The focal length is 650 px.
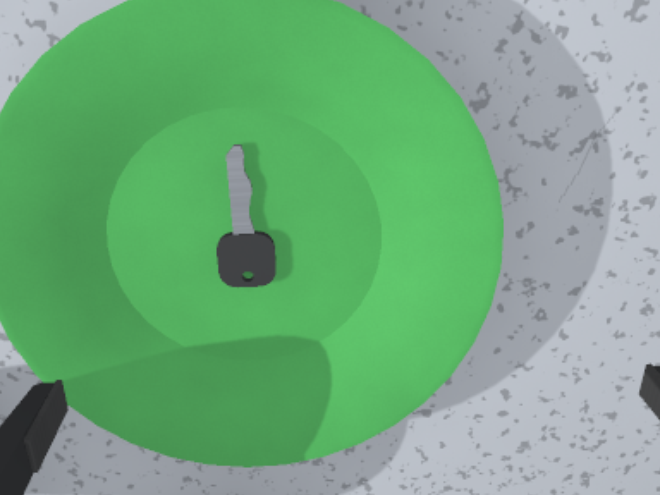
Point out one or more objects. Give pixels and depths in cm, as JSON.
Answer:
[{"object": "key", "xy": [243, 236], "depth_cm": 21.1}, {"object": "plate", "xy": [153, 213], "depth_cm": 20.9}]

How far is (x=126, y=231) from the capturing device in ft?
0.69

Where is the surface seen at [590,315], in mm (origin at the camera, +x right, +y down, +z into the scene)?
(94, 25, 239)

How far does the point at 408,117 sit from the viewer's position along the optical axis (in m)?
0.19

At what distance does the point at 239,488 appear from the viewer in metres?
0.26

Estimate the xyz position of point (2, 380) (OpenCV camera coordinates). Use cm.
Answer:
(-12.3, 5.0, 23.6)

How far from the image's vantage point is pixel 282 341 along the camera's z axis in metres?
0.23

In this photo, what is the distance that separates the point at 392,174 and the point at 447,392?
9.4 centimetres

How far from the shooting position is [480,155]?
0.19 meters

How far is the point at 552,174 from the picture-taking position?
0.711 feet

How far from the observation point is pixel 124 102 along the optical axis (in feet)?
0.62

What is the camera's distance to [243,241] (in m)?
0.21
